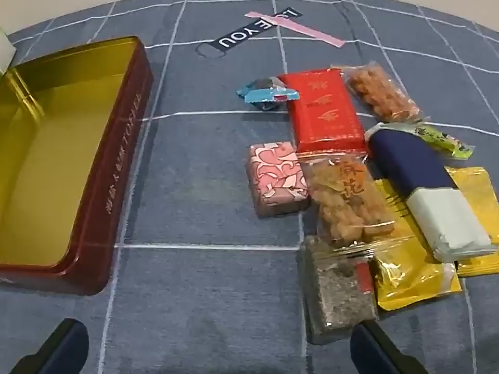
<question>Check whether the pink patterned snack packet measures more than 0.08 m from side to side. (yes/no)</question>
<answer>no</answer>
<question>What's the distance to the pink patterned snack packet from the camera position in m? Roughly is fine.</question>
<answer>0.20 m</answer>
